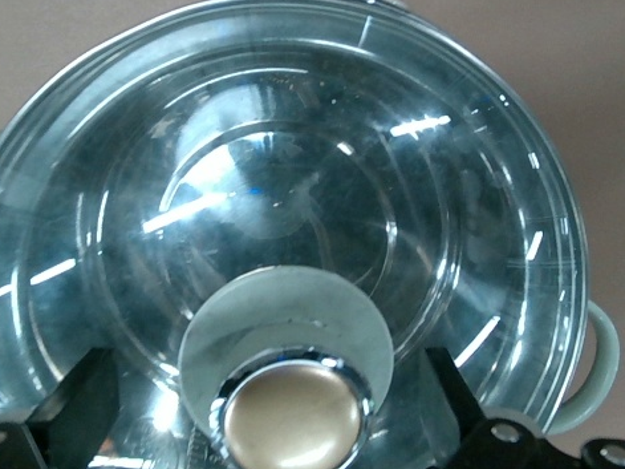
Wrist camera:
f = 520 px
Input: Which is the closer one to the gripper tips, the tan knob at (291, 424) or the lid at (267, 125)?
Output: the tan knob
